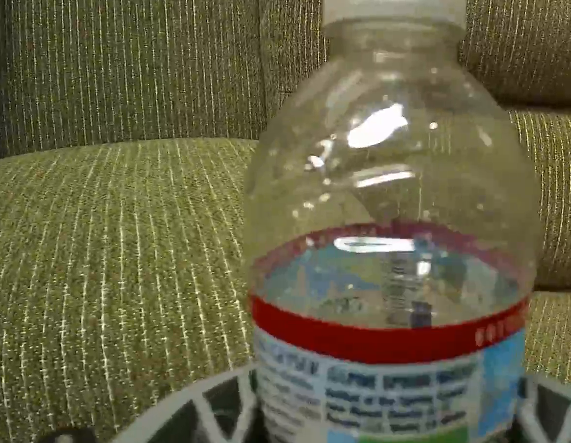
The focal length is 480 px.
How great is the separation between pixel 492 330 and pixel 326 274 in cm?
2.8

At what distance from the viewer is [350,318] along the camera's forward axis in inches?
2.77

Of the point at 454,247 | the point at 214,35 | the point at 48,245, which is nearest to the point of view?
the point at 454,247

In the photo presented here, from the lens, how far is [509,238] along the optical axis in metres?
0.072

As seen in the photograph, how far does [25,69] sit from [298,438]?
54.6cm

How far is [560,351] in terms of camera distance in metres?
0.361

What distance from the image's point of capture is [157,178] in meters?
0.333

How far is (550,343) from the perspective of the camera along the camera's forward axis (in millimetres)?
373

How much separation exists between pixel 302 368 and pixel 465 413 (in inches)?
1.09

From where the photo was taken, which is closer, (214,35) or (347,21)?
(347,21)

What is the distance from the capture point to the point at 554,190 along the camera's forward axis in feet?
1.506

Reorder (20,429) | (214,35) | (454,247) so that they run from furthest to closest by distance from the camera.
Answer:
1. (214,35)
2. (20,429)
3. (454,247)

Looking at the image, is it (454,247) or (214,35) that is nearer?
(454,247)

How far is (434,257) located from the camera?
6.8 centimetres

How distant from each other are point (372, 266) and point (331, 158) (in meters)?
0.018

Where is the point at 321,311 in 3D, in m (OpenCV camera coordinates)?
(0.005, 0.014, 0.073)

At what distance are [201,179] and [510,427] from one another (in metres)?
0.281

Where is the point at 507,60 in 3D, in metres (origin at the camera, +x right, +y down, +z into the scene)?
(0.232, -0.176, 0.473)

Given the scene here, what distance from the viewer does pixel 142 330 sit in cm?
19.9

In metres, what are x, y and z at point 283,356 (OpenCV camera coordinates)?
(-0.001, 0.022, 0.079)

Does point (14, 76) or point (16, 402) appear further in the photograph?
point (14, 76)

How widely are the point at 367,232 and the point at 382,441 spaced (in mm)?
34

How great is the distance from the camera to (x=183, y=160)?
378 millimetres
